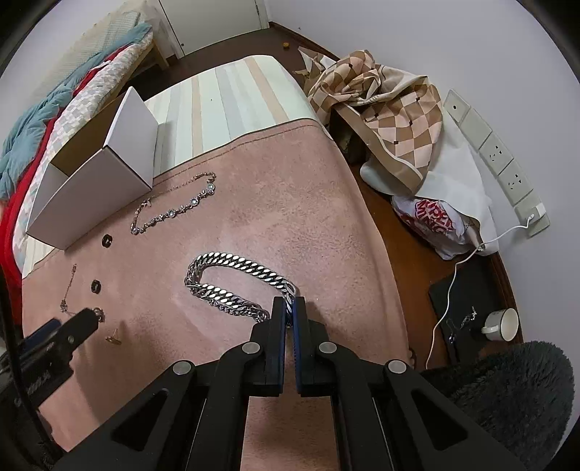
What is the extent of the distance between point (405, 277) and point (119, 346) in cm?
60.3

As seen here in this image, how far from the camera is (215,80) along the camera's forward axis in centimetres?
23.1

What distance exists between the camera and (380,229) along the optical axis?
23.04 inches

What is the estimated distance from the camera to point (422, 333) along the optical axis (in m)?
0.478

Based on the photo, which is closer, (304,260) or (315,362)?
(315,362)

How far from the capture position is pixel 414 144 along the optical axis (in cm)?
43.3

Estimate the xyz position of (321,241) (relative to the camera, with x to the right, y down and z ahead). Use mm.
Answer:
(21, -3, 143)

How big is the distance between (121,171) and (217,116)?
0.376ft

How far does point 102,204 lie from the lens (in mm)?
160

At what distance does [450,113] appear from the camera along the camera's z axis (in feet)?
1.400

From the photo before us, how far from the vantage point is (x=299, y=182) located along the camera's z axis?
0.524 feet

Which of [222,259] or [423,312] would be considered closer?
[222,259]

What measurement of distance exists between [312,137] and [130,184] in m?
0.167

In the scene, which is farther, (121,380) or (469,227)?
(469,227)

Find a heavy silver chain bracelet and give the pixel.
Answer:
[232,286]

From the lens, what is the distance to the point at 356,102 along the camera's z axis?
0.491 metres

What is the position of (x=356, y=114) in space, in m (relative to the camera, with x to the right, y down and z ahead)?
(0.167, -0.323, 0.463)

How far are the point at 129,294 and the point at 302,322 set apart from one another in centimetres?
14.6
